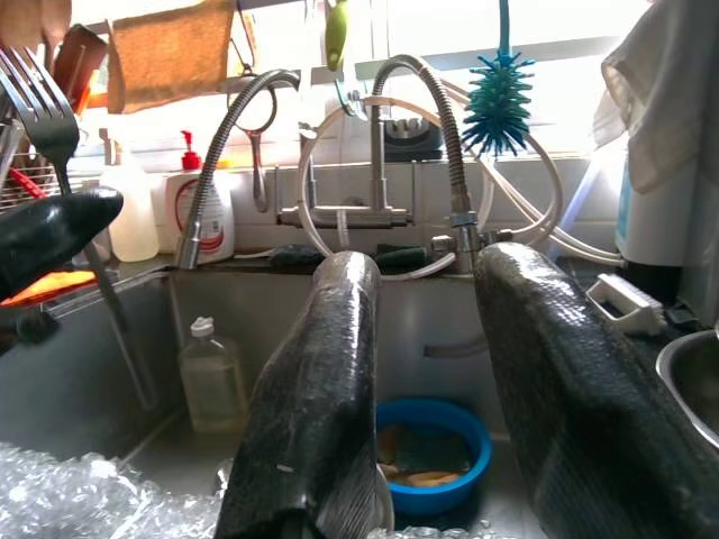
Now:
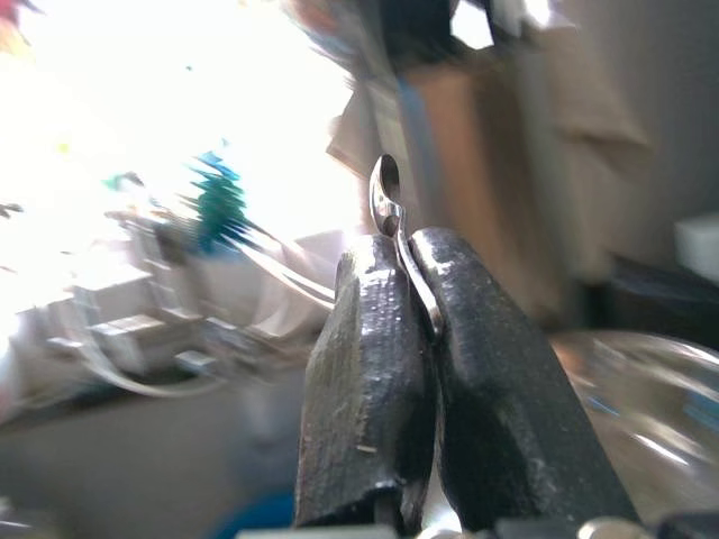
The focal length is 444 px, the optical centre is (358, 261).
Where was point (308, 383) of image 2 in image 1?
on the gripper
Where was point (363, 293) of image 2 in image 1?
moved
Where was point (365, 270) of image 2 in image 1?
moved
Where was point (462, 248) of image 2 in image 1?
on the gripper
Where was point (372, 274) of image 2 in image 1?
moved
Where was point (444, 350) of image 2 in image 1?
on the gripper
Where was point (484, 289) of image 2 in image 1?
on the gripper
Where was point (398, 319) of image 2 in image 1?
moved
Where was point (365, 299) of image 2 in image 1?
moved
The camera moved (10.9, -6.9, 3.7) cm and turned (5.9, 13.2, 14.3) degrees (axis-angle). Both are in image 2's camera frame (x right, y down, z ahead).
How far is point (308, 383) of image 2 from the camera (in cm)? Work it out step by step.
Match in image 1: it moves with the camera, so can't triangulate
Estimated depth ≈ 6.1 cm
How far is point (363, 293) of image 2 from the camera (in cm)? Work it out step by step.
Match in image 1: it moved, so can't triangulate
Estimated depth ≈ 6.6 cm
